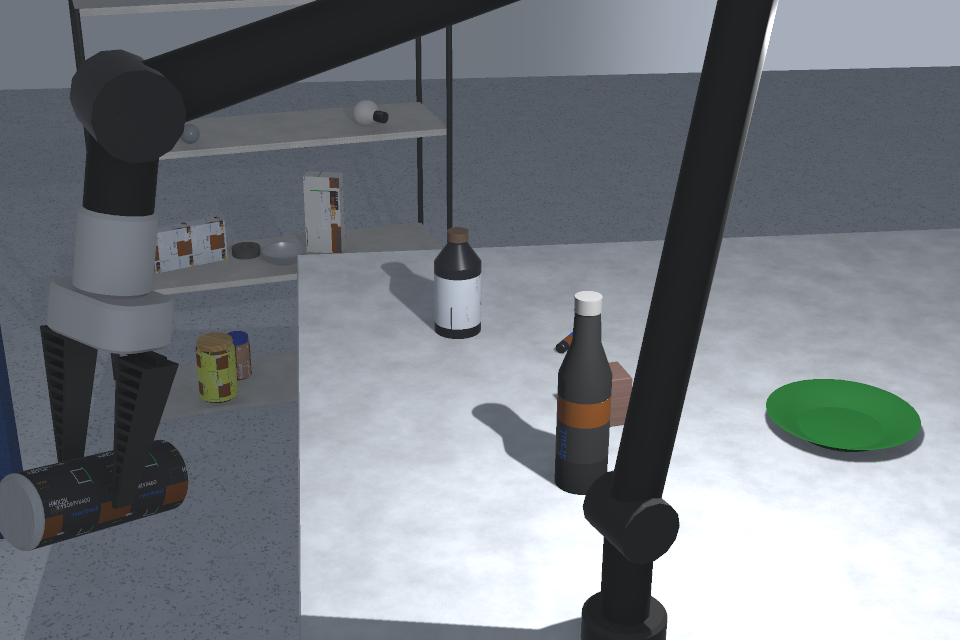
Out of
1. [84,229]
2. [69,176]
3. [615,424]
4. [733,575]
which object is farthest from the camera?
[69,176]

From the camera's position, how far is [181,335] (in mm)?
3422

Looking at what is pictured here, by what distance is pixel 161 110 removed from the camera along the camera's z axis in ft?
2.78

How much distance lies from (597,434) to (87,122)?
76.3 centimetres

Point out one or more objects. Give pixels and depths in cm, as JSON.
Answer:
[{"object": "bottle", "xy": [583, 401], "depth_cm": 143.5}, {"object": "plate", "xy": [843, 414], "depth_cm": 165.4}]

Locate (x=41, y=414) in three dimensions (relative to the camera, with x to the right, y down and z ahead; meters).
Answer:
(-1.008, 0.217, 3.023)

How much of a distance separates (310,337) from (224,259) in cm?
123.4

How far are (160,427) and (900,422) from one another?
72.36 inches

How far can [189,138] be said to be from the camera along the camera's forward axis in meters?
2.80

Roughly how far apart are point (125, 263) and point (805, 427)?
39.35 inches

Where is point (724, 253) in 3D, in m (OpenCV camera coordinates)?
(0.404, -0.110, 2.175)

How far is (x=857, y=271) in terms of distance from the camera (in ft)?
6.91

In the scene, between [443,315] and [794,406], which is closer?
[794,406]

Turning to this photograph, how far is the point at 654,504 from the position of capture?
3.777 ft

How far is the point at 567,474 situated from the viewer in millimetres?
1479

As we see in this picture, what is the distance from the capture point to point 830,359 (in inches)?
71.22

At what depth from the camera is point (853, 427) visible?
1623 mm

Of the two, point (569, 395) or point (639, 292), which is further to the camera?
point (639, 292)
